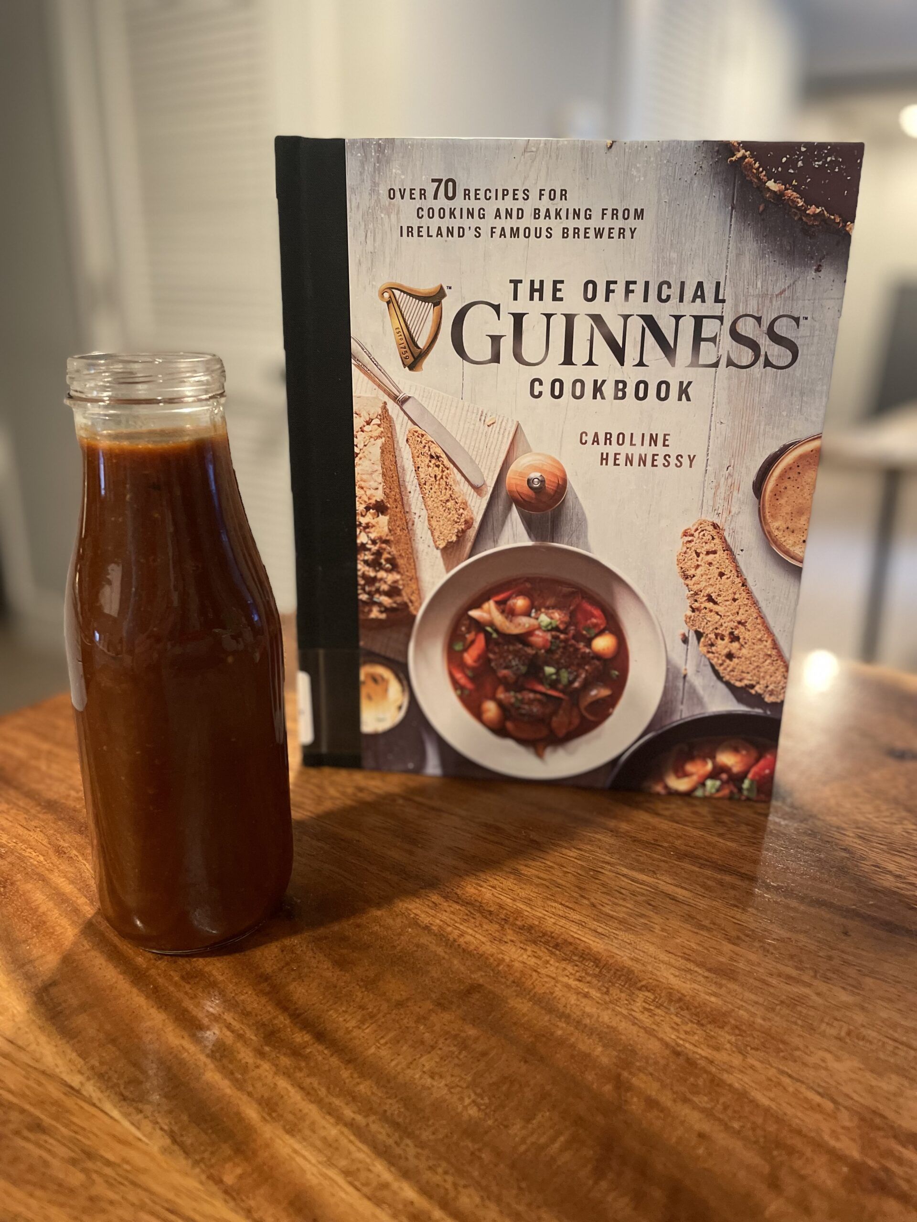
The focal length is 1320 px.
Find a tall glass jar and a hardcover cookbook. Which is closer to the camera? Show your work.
Tall glass jar: at (174, 661), depth ≈ 41.1 cm
Hardcover cookbook: at (555, 450), depth ≈ 50.4 cm
Comparison: 41.1 < 50.4
Answer: tall glass jar
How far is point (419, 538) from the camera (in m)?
0.520
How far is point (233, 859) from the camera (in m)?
0.433
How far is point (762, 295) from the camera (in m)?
0.477
